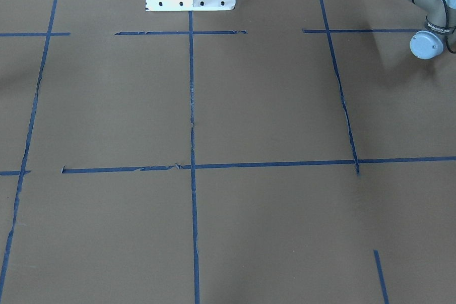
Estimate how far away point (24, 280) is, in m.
0.723
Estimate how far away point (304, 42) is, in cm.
100.4
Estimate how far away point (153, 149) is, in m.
0.849
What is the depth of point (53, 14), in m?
1.003
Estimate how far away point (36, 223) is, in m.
0.762
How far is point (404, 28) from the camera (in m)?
1.034
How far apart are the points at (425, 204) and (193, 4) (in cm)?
79.6
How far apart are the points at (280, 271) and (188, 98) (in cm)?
47.2
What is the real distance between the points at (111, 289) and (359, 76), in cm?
81.2
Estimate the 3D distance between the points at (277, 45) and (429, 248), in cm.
62.7
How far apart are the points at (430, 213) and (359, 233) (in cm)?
18.3
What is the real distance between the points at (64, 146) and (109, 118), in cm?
12.5
